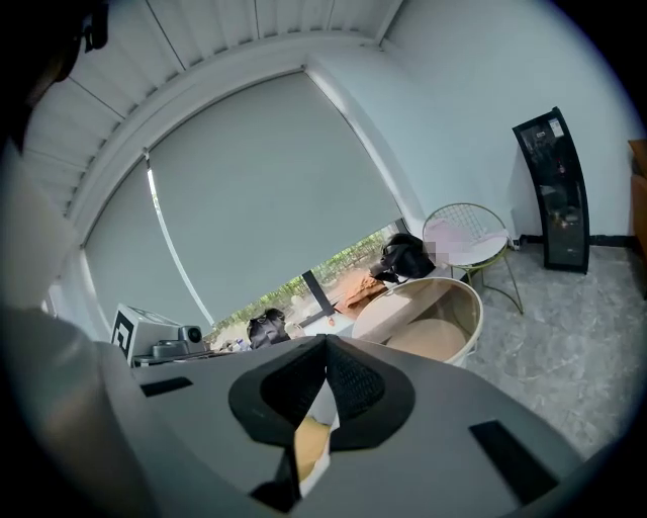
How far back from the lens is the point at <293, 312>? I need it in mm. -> Around 1487 mm.
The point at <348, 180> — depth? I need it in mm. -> Around 1062 mm.
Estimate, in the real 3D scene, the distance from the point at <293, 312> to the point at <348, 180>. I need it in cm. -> Around 129.8 cm.
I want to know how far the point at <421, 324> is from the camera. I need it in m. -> Around 0.816 m.
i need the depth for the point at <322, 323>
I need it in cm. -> Around 110.0 cm.
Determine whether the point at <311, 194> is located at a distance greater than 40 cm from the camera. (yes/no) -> Yes.
